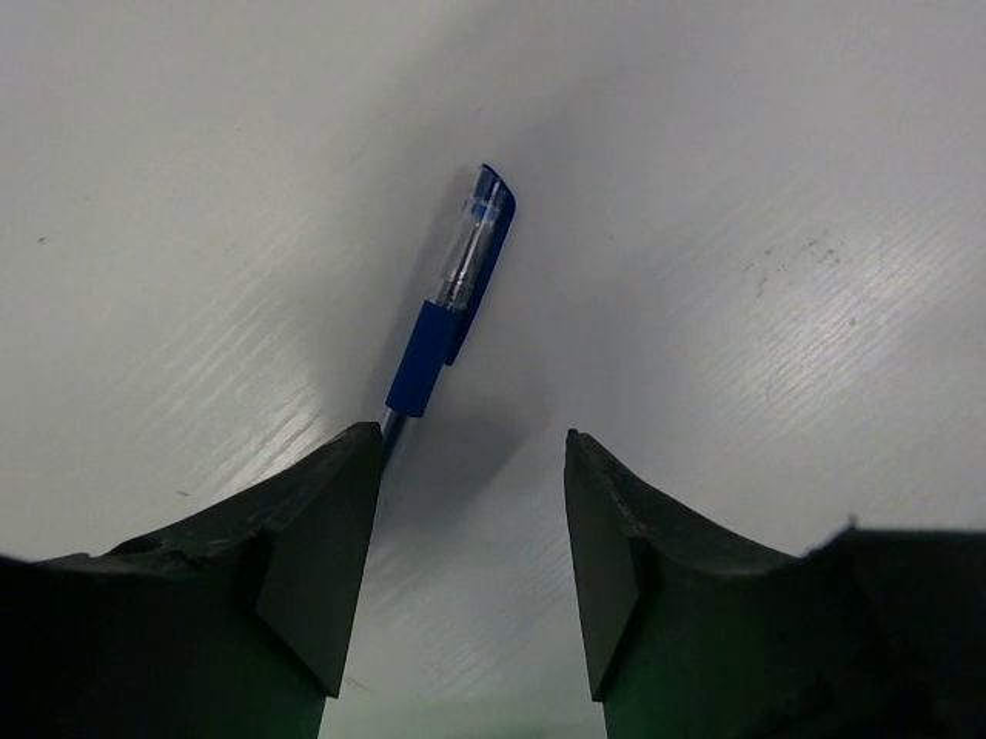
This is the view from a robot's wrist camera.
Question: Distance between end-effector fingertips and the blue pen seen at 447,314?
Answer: approx. 0.033m

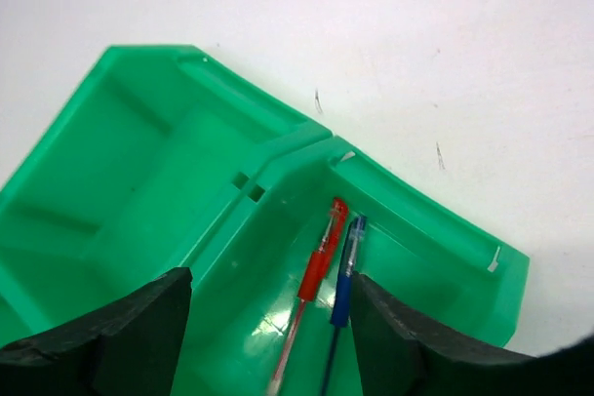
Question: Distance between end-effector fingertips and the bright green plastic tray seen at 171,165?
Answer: approx. 0.163m

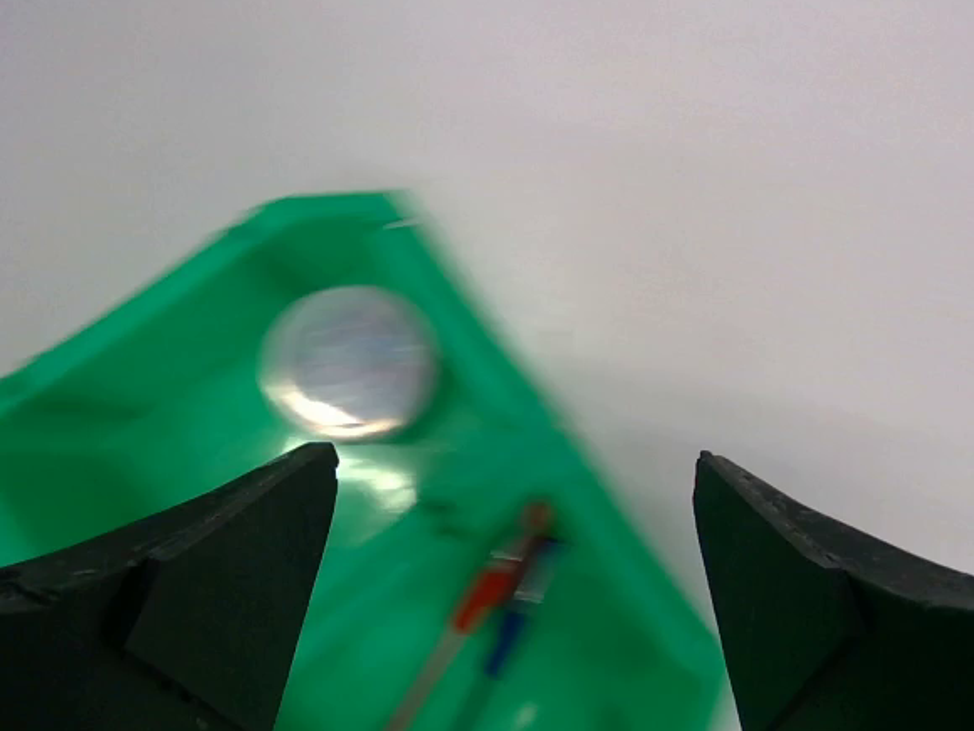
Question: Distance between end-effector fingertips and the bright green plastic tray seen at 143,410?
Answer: approx. 0.206m

